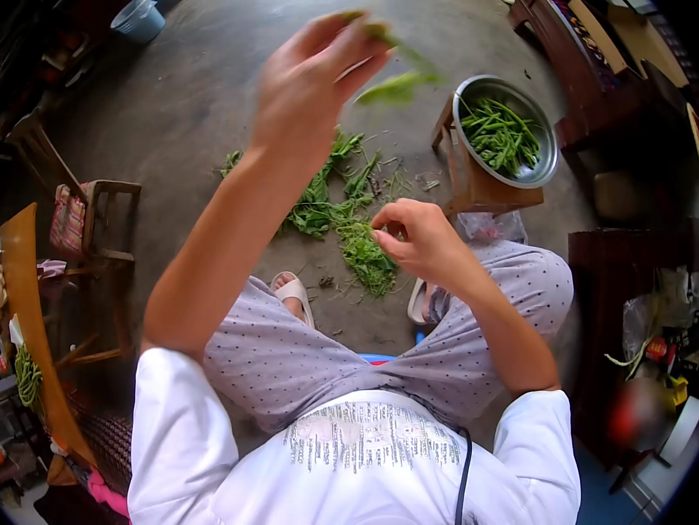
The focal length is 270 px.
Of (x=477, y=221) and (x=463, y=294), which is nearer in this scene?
(x=463, y=294)

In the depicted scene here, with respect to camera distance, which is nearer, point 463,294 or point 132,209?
point 463,294

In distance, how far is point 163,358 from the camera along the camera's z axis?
0.189 metres

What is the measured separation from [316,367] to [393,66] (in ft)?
3.100

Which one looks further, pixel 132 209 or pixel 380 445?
pixel 132 209

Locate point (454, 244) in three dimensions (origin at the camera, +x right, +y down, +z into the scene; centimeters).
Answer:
(10.5, -1.8, 25.3)

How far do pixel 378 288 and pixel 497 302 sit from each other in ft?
1.873

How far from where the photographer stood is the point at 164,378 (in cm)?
17.3

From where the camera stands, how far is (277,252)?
2.729ft

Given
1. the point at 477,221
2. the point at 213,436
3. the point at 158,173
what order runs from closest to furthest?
the point at 213,436, the point at 477,221, the point at 158,173

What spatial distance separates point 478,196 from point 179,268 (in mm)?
539

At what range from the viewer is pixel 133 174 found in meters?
0.839

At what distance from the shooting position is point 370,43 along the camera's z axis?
139 mm

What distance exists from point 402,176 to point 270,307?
0.563m

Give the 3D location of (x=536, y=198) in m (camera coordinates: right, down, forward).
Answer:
(0.435, -0.146, 0.500)

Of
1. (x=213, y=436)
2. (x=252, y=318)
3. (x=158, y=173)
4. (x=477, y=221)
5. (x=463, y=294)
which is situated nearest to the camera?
(x=213, y=436)

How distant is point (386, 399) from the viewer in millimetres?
403

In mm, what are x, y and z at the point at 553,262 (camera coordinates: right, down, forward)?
(284, 0, 295)

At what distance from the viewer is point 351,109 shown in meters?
0.792

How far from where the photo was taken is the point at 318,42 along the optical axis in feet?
0.458

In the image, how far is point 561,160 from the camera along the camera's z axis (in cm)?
76.7

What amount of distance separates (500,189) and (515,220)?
11.60 inches

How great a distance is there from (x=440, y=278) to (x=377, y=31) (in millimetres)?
219
